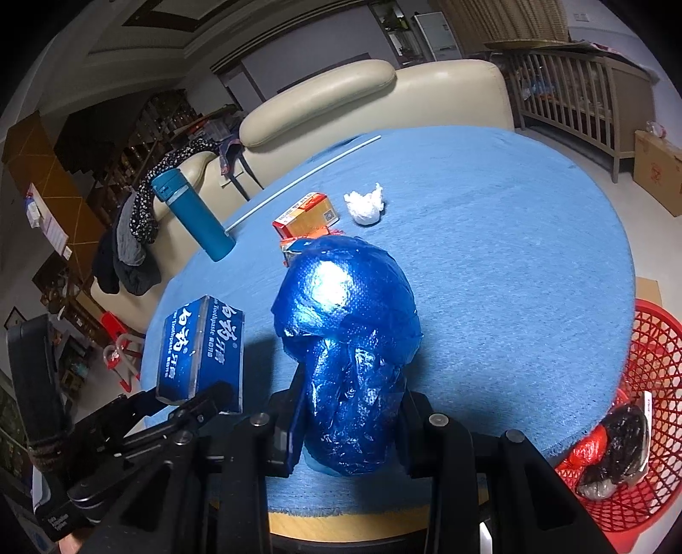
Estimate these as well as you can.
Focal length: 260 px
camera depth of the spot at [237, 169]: 76.5 cm
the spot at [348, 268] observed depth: 10.3 cm
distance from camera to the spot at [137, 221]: 76.0 cm
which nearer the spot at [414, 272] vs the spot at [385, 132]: the spot at [414, 272]
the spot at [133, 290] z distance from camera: 101.5 cm
